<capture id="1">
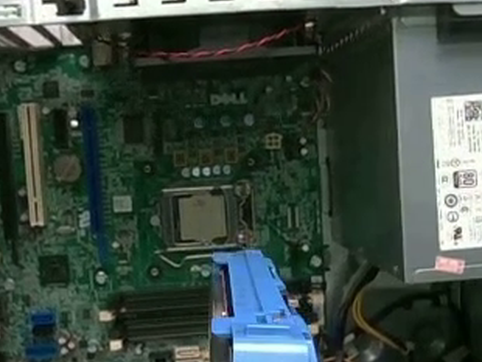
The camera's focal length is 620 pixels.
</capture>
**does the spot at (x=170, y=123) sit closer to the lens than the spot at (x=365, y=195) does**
No

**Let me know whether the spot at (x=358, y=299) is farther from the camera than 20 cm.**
Yes

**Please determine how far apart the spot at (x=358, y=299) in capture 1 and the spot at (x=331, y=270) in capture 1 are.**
~3.6 cm

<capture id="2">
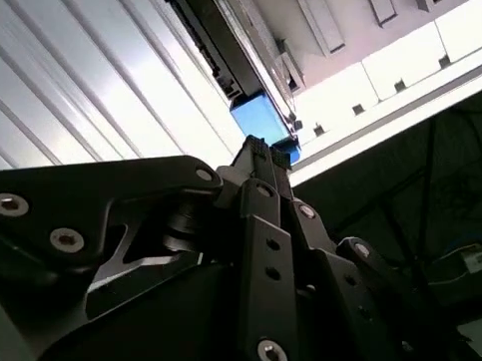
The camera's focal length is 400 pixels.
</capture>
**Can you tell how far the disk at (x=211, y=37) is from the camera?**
~18.5 cm

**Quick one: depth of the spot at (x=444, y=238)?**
~141.0 cm

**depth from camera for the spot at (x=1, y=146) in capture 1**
~42.1 cm

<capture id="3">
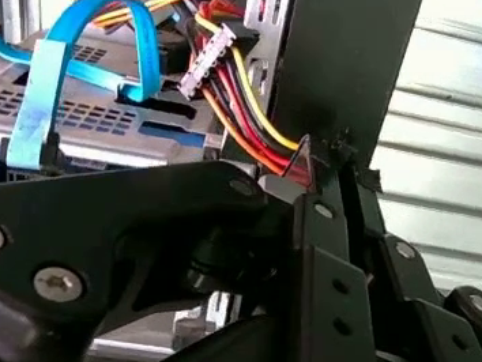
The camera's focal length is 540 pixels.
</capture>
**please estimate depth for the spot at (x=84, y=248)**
~8.2 cm

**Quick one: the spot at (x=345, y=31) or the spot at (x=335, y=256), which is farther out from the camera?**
The spot at (x=345, y=31)

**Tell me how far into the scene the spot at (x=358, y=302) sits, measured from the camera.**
~8.8 cm

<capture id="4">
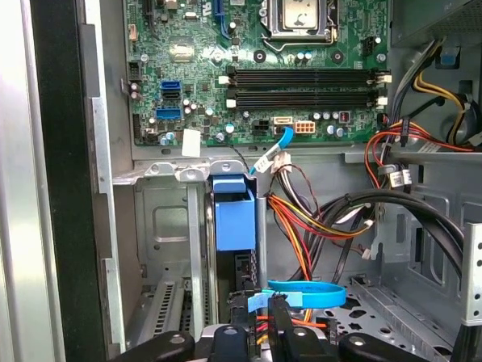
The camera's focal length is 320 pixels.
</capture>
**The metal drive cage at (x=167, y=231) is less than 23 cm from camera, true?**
No

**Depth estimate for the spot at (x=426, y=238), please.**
~27.8 cm

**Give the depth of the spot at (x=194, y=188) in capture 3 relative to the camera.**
~10.8 cm

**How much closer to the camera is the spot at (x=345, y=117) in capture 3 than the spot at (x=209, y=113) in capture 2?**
19.8 cm

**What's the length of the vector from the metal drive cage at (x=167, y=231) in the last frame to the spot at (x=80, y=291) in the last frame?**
~17.6 cm

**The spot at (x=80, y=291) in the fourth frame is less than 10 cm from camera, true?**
No

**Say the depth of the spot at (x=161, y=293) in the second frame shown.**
~7.6 cm

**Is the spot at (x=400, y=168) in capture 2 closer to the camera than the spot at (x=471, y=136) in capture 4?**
No

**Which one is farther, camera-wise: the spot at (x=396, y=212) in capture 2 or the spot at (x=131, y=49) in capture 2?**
The spot at (x=396, y=212) in capture 2

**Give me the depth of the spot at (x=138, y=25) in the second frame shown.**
~33.2 cm

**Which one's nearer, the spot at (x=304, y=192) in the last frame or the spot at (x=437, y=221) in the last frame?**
The spot at (x=437, y=221) in the last frame

